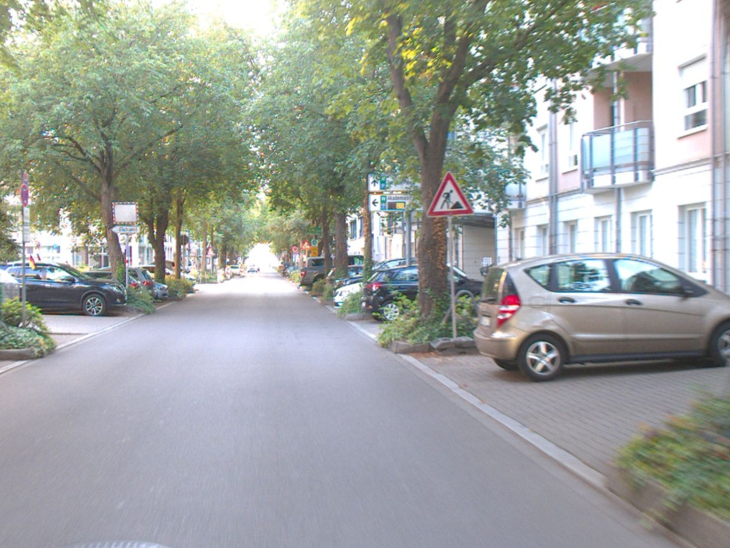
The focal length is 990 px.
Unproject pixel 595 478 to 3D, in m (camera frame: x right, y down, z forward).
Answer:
(1.70, 1.45, 7.53)

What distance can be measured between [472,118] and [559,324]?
600 centimetres

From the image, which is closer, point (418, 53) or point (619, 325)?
point (619, 325)

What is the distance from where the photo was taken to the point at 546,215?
32.8 meters

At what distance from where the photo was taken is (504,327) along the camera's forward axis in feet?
44.1

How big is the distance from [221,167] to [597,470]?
3735cm

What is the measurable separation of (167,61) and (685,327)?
2143 centimetres

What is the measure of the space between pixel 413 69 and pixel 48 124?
50.6 ft

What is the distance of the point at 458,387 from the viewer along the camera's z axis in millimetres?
13090

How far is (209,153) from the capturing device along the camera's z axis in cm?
4272

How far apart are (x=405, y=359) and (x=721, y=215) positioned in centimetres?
772

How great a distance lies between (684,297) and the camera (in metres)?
13.1

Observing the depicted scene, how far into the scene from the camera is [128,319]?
99.8 feet

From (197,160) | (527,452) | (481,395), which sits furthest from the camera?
(197,160)

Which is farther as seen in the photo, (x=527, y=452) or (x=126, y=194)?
(x=126, y=194)

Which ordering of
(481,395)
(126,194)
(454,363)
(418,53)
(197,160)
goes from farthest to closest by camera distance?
(197,160) > (126,194) > (418,53) > (454,363) > (481,395)

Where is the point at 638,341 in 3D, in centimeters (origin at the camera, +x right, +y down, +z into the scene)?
(361, 85, 1343)

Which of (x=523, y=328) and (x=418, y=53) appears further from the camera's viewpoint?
(x=418, y=53)

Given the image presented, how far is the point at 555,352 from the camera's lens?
43.6 ft

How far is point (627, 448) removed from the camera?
7.43 m

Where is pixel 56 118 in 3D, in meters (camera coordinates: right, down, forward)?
(-9.22, -4.44, 29.10)

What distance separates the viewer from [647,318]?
13.4 metres

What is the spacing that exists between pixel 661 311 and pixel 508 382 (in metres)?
2.12
